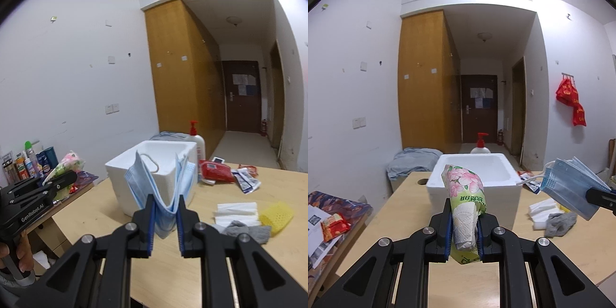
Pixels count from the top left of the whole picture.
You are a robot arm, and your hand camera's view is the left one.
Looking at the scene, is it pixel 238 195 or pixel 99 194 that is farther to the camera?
pixel 99 194

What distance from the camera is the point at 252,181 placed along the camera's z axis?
1.261ft

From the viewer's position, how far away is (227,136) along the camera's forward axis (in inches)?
128.78

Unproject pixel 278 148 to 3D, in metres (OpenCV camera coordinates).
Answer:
(2.473, -0.152, 2.121)

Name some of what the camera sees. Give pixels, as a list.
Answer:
- grey sock [247,231]

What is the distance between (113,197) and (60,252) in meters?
0.43

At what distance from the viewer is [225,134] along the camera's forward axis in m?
3.47

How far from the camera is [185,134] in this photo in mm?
1777

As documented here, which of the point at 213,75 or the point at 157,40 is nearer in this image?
the point at 157,40

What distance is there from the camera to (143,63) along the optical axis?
1601mm

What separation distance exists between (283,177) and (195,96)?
1.42 metres

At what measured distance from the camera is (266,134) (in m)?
2.91

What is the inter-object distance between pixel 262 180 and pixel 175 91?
5.100ft

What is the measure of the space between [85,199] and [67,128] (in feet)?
2.53

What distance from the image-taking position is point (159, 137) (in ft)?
6.18

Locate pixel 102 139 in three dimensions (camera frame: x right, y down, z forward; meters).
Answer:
(-0.481, -0.141, 1.299)

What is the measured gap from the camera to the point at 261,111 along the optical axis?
294.0cm

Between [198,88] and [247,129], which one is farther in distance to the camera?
[247,129]
